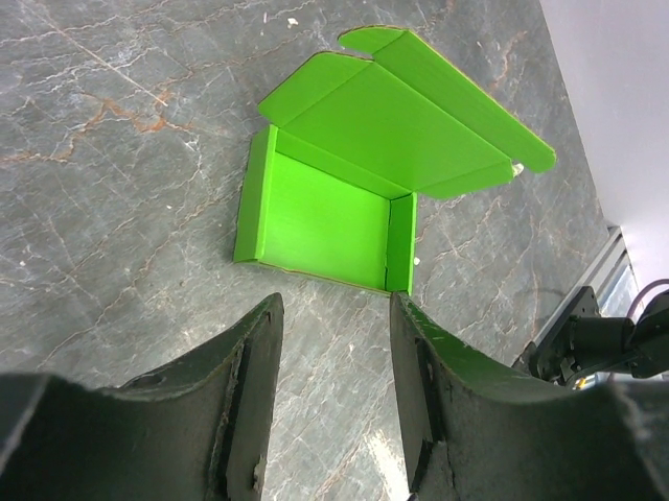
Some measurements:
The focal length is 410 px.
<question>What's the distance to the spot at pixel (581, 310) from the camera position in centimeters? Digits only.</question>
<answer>51.6</answer>
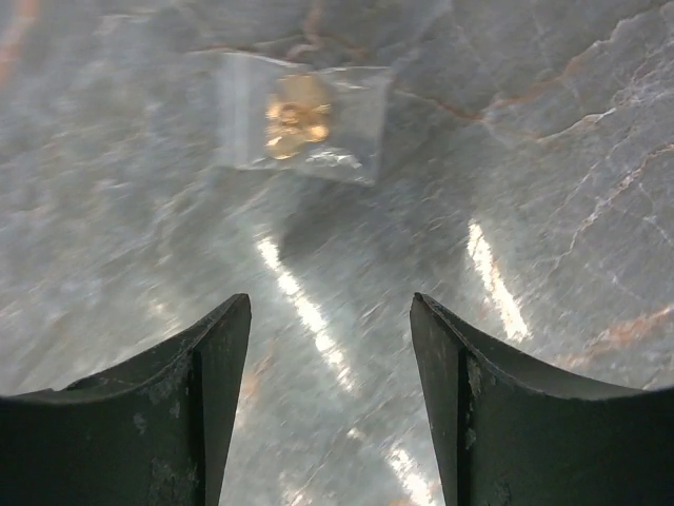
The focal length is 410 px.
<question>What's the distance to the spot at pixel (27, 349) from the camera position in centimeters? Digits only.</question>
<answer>21.1</answer>
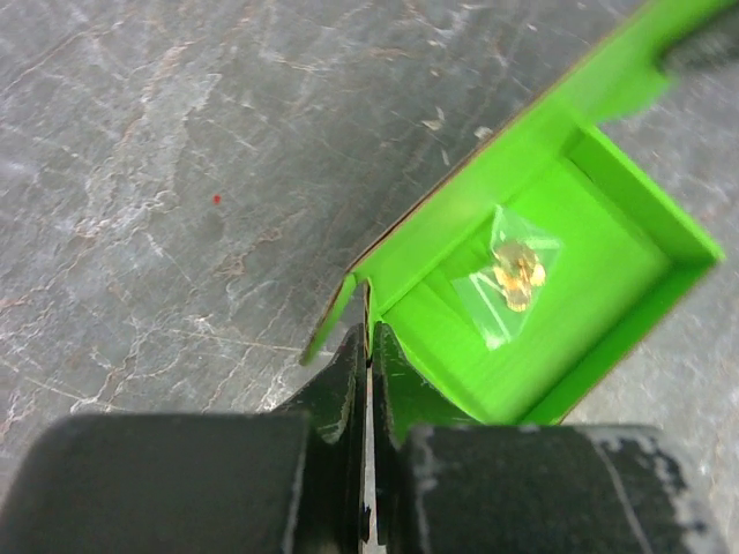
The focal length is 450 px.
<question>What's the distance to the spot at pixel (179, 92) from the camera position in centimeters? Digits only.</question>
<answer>21.0</answer>
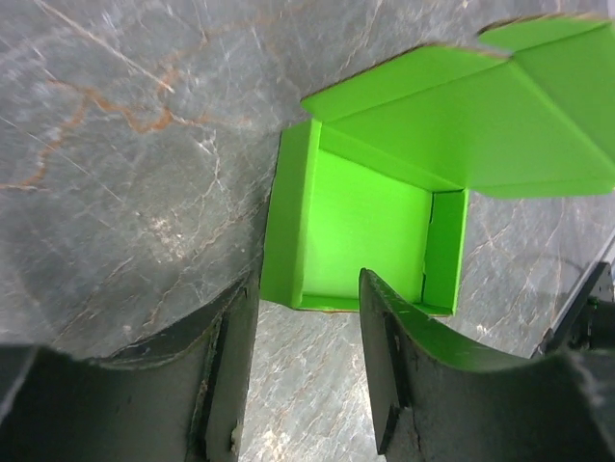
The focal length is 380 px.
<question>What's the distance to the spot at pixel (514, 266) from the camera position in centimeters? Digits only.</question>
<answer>33.2</answer>
